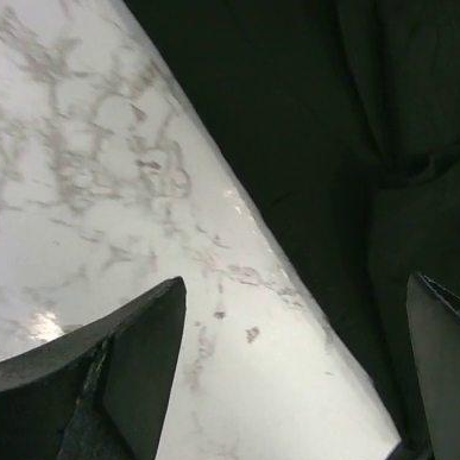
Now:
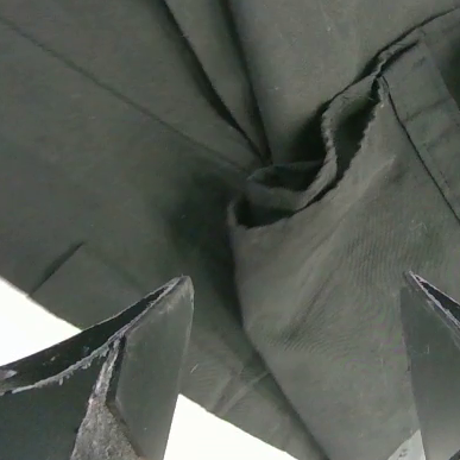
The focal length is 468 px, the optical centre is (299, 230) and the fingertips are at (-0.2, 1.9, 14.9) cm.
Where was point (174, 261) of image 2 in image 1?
[331, 216]
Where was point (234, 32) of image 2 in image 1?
[386, 105]
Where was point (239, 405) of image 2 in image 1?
[351, 327]
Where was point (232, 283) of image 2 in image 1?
[365, 225]
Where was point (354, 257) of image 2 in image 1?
[438, 253]
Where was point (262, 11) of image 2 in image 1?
[403, 97]
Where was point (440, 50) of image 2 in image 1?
out of view
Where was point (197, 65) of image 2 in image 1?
[365, 119]
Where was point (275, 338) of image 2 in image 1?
[384, 276]
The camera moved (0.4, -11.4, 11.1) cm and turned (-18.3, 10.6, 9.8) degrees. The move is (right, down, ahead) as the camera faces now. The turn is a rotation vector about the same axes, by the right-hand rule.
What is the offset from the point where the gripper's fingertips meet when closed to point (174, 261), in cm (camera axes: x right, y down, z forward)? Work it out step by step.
Same point in image 1: (331, 216)
Lens distortion: small
Without the rotation = (331, 216) rotated by (18.3, -10.6, -9.8) degrees = (226, 61)
Shift in y = 61 − 261 = -200 px
Pixels from centre = 61 − 230 = -169 px
Depth = (focal length × move down − pixels from centre × move ahead) ÷ shift = (468 × (-11.4) − (-169) × 11.1) ÷ (-200) = (-5335.2 − (-1875.9)) ÷ (-200) = -3459.3 ÷ (-200) = 17.3 cm
Right of the camera = (x − centre x) × depth ÷ focal length = (174 − 299) × 17.3 ÷ 468 = -4.6 cm
Down from the camera = (y − centre y) × depth ÷ focal length = (261 − 230) × 17.3 ÷ 468 = 1.1 cm
Offset = (right, down, depth) − fingertips = (-4.6, 1.1, 17.3) − (-0.2, 1.9, 14.9) = (-4.4, -0.8, 2.4) cm
Between the fingers? no
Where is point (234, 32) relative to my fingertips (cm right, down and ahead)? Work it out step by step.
Same point in image 1: (386, 105)
Lens distortion: small
Without the rotation = (386, 105) rotated by (18.3, -10.6, -9.8) degrees = (265, -81)
Shift in y = -81 − 32 = -113 px
Pixels from centre = -81 − 230 = -311 px
Depth = (focal length × move down − pixels from centre × move ahead) ÷ shift = (468 × (-11.4) − (-311) × 11.1) ÷ (-113) = (-5335.2 − (-3452.1)) ÷ (-113) = -1883.1 ÷ (-113) = 16.7 cm
Right of the camera = (x − centre x) × depth ÷ focal length = (234 − 299) × 16.7 ÷ 468 = -2.3 cm
Down from the camera = (y − centre y) × depth ÷ focal length = (32 − 230) × 16.7 ÷ 468 = -7.1 cm
Offset = (right, down, depth) − fingertips = (-2.3, -7.1, 16.7) − (-0.2, 1.9, 14.9) = (-2.1, -9.0, 1.8) cm
Between the fingers? no
